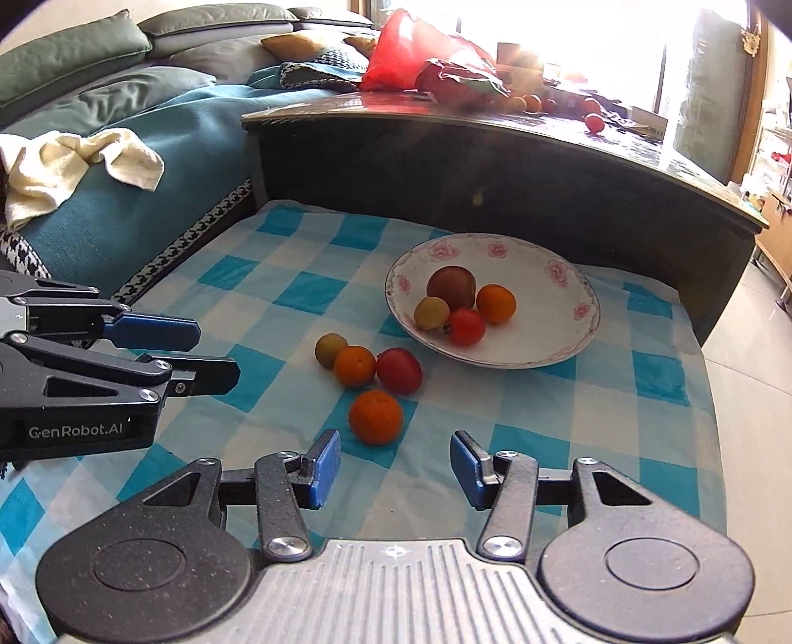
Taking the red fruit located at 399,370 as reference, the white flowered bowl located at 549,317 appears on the right side in the photo.
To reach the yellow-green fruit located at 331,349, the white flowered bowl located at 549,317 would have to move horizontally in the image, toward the left.
